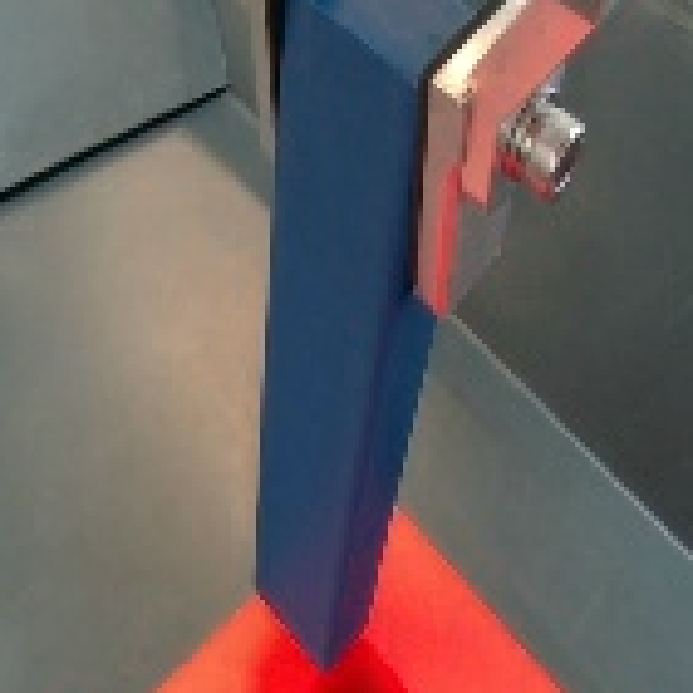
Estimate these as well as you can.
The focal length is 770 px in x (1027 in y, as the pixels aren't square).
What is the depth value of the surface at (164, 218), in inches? 16.5 inches.
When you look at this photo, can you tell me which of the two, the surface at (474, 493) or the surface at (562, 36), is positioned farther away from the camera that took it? The surface at (474, 493).
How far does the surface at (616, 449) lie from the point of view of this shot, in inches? 14.0 inches.
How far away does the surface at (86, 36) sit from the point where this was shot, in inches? 17.3 inches.
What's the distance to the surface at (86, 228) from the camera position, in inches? 16.1 inches.
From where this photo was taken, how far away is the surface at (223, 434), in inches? 13.5 inches.
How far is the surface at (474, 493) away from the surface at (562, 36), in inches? 9.8 inches.
